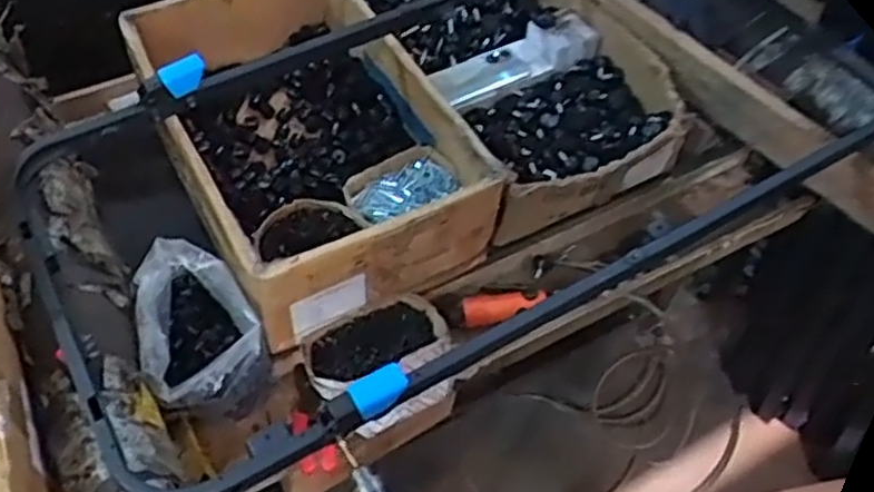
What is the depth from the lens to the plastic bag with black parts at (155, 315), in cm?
94.4
